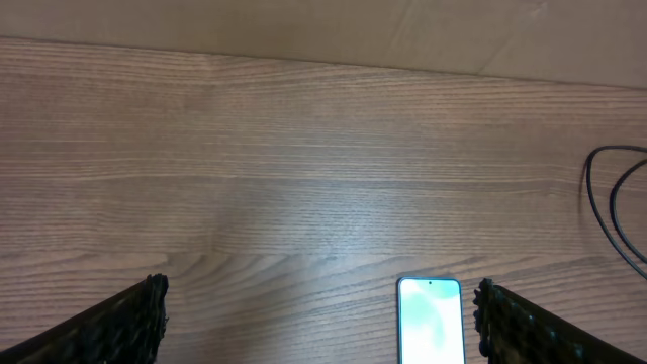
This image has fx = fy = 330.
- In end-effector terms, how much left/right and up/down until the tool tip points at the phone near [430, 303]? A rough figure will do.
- right by 12 centimeters, then down by 22 centimeters
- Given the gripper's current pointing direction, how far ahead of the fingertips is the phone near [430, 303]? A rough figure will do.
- 21 centimeters
